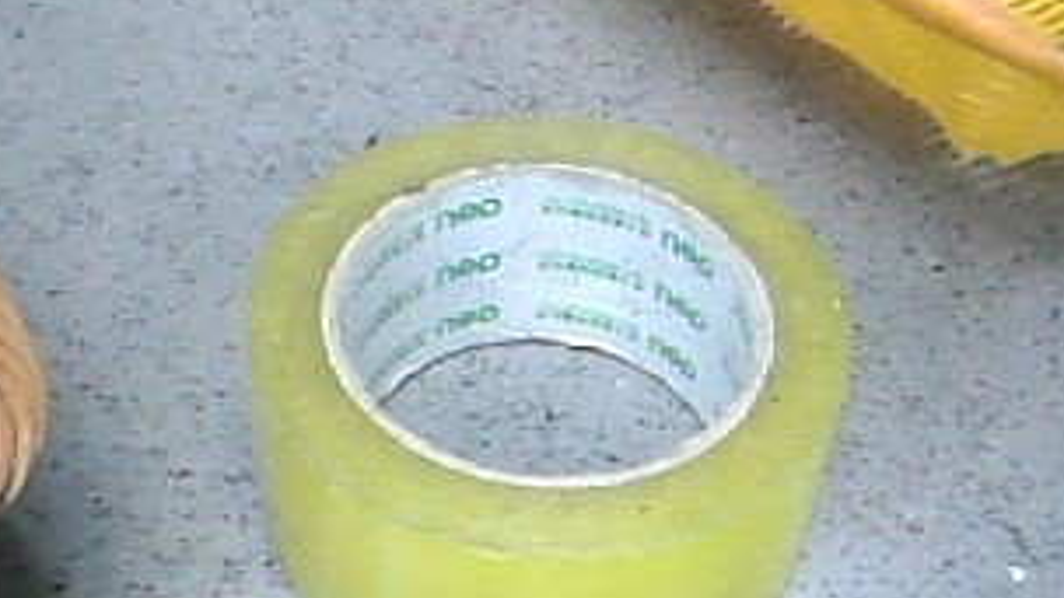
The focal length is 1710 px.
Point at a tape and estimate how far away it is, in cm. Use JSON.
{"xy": [579, 232], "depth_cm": 34.9}
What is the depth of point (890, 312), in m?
0.39
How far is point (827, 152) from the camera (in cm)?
42.1
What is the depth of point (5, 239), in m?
0.37
